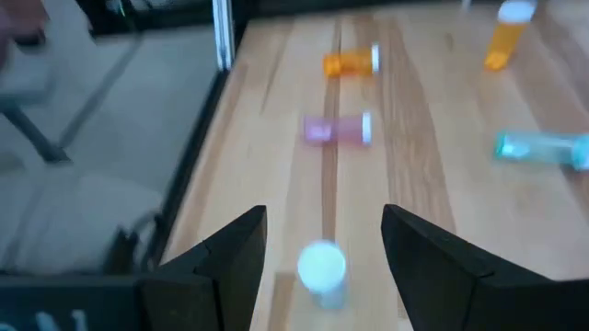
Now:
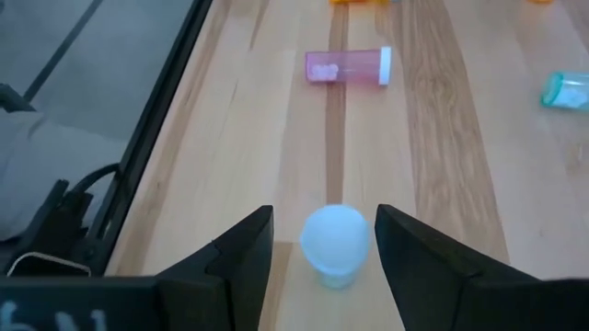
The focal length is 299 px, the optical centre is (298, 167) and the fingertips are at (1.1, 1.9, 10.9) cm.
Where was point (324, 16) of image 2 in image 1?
[320, 86]
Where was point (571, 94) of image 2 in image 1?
[516, 147]
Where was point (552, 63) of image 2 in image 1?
[503, 121]
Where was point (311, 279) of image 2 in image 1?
[310, 303]
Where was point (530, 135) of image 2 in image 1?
[485, 181]
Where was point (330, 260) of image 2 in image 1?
[324, 284]
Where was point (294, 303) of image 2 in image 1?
[297, 324]
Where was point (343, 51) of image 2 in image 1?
[335, 115]
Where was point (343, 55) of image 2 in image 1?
[334, 120]
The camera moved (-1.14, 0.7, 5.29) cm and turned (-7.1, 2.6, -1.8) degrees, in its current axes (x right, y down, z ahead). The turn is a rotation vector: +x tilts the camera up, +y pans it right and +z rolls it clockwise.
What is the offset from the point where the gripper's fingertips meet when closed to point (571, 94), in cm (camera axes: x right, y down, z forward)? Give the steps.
Match in image 1: (516, 147)
Lens distortion: small
Without the rotation = (516, 147) rotated by (7.1, -2.6, 1.8) degrees = (500, 117)
Parallax in x = 500 - 571 = -71 px
Pixels from centre = 500 - 298 = 202 px
Depth = (focal length * move right - pixels from centre * move ahead) / parallax = (299 * (-1.14) - 202 * 5.29) / (-71) = (-340.86 - 1068.58) / (-71) = -1409.44 / (-71) = 19.9 cm
Right of the camera = (x - centre x) * depth / focal length = (571 - 298) * 19.9 / 299 = 18.2 cm
Down from the camera = (y - centre y) * depth / focal length = (94 - 167) * 19.9 / 299 = -4.9 cm
Offset = (right, down, depth) - fingertips = (18.2, -4.9, 19.9) - (1.1, 1.9, 10.9) = (17.1, -6.8, 9.0) cm
If I closed now, would that point be between the fingertips? no
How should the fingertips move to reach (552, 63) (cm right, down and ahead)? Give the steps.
Match in image 1: (503, 121)
Lens distortion: small
Without the rotation = (503, 121) rotated by (7.1, -2.6, 1.8) degrees = (490, 90)
Parallax in x = 490 - 552 = -62 px
Pixels from centre = 490 - 298 = 192 px
Depth = (focal length * move right - pixels from centre * move ahead) / parallax = (299 * (-1.14) - 192 * 5.29) / (-62) = (-340.86 - 1015.68) / (-62) = -1356.54 / (-62) = 21.9 cm
Right of the camera ≈ 18.8 cm
Down from the camera ≈ -7.7 cm
Offset = (right, down, depth) - fingertips = (18.8, -7.7, 21.9) - (1.1, 1.9, 10.9) = (17.7, -9.6, 11.0) cm
If I closed now, would that point be between the fingertips? no
